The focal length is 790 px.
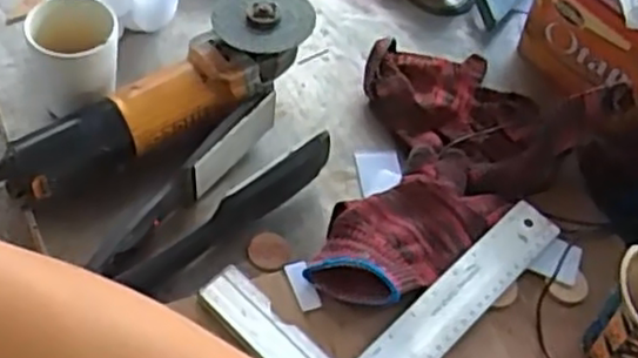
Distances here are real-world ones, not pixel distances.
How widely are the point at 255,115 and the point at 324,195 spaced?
94 mm

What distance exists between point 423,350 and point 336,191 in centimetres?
16.8

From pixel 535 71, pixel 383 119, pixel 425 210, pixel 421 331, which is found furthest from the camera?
pixel 535 71

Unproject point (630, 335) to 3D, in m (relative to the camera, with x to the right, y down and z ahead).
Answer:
(0.204, 0.102, 0.540)

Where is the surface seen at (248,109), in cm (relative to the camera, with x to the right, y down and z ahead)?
(-5.8, -5.7, 64.8)

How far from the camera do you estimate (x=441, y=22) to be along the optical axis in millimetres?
855

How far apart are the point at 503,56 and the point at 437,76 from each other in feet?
0.339

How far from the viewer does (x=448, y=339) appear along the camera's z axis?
0.583 metres

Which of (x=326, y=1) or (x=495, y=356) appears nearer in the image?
(x=495, y=356)

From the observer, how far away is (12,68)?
711 millimetres

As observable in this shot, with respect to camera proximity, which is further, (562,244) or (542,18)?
(542,18)

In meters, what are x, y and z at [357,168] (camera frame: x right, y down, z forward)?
(0.034, -0.009, 0.703)

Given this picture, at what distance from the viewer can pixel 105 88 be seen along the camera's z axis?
2.134 ft

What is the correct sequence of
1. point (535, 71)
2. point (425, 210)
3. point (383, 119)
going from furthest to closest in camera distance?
1. point (535, 71)
2. point (383, 119)
3. point (425, 210)

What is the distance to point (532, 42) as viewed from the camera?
816 mm

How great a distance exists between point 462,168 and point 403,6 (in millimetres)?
243

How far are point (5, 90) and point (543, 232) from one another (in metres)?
0.480

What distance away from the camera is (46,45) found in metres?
0.618

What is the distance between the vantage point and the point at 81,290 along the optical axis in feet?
0.991

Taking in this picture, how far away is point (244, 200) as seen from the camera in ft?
2.005

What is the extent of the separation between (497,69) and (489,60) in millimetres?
14

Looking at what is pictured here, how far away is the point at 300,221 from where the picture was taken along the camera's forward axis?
0.673 meters

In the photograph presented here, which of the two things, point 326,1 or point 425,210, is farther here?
point 326,1
